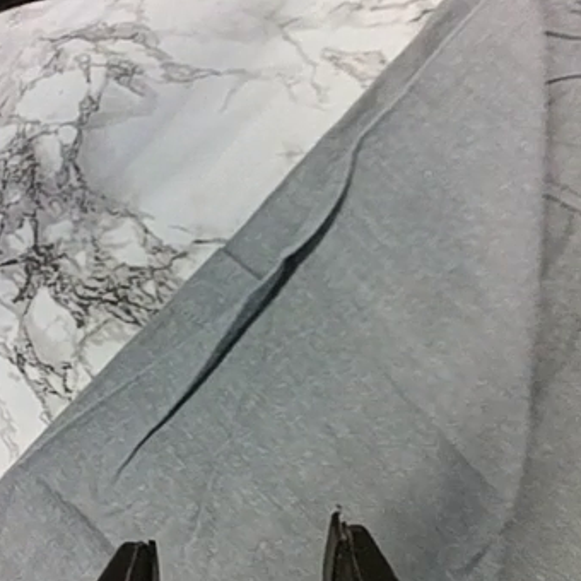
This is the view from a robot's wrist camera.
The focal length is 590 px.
Q: Before grasping the pinched grey cloth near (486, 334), should you move the gripper right?
A: yes
Q: Distance the end effector must still advance to draw even with the pinched grey cloth? No need to be exact.
A: approximately 7 cm
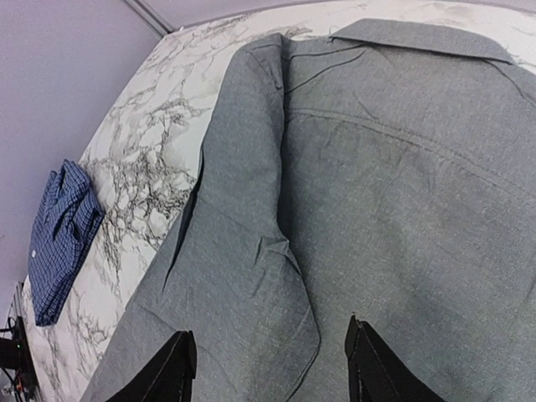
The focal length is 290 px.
Q: Before grasping the collar, should you move the gripper right?
A: yes
Q: Distance the end effector must still advance to draw even with the collar? No need to be exact.
A: approximately 17 cm
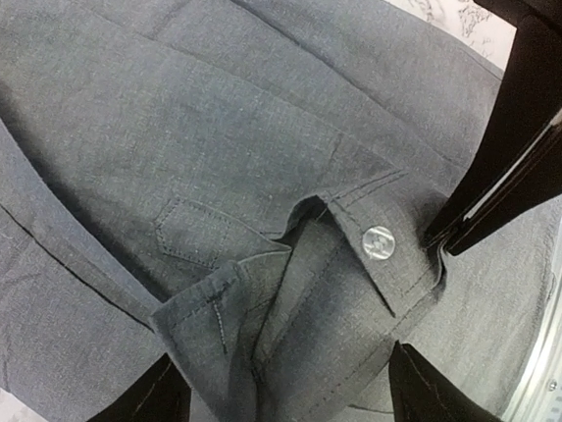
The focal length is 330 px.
Q: Before grasping the pinched grey cloth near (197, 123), should you move the gripper right?
A: no
Q: Distance the end effector must still advance to draw even with the pinched grey cloth? No need to be exact.
A: approximately 10 cm
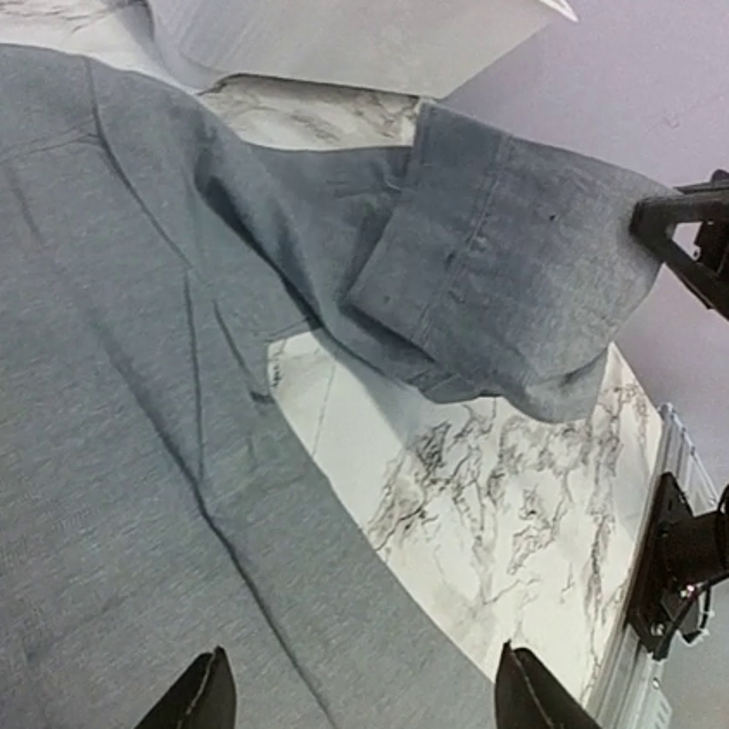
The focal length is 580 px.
Q: Before grasping the pinched grey cloth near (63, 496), should you move the gripper right?
A: no
Q: Distance the end effector must still advance to draw even with the pinched grey cloth? No need to be exact.
A: approximately 10 cm
